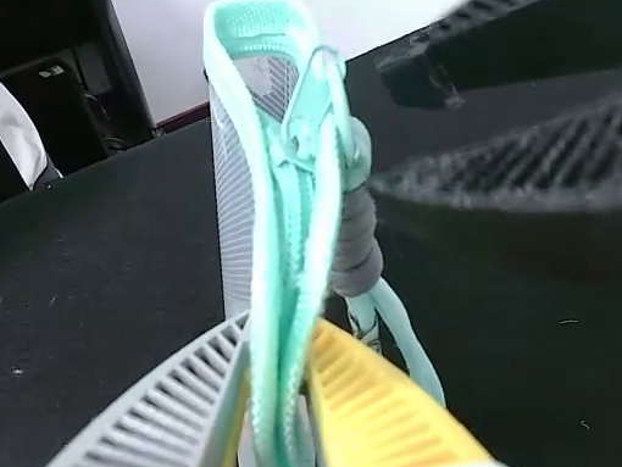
**Question:** From where this photo was taken, how far away is the spot at pixel (x=190, y=328) in centimeters? Format: JSON
**Answer:** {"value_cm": 33.6}

**Question:** Under 10 centimeters from the camera, the spot at pixel (x=528, y=211)? Format: JSON
**Answer:** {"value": true}

**Question:** From the spot at pixel (x=290, y=404), how far is the spot at pixel (x=528, y=211) in centimeters? Format: JSON
**Answer:** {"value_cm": 5.2}

**Question:** What's the depth to the spot at pixel (x=129, y=401) in centimeters? Format: JSON
**Answer:** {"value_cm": 9.1}

